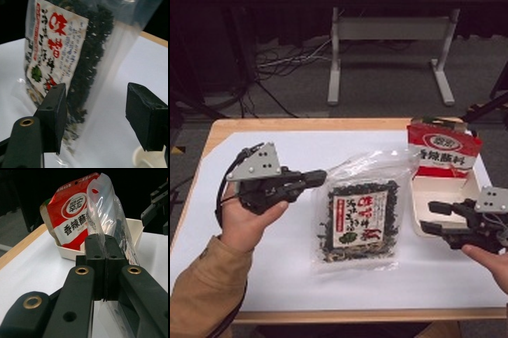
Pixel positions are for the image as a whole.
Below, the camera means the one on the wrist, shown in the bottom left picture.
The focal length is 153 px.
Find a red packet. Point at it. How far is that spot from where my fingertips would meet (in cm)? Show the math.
Where the fingertips would meet: at (95, 247), depth ≈ 10.8 cm
Red packet: at (69, 215), depth ≈ 39.3 cm
Ahead = object depth - fingertip depth = 39.3 - 10.8 = 28.5 cm
Right of the fingertips ≈ -5.4 cm
Down from the fingertips ≈ -9.5 cm
Straight-line distance = sqrt(ahead^2 + right^2 + down^2) = sqrt(28.5^2 + (-5.4)^2 + (-9.5)^2) = 30.5 cm
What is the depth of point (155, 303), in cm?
5.5
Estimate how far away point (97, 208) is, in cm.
13.0
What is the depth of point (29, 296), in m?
0.06
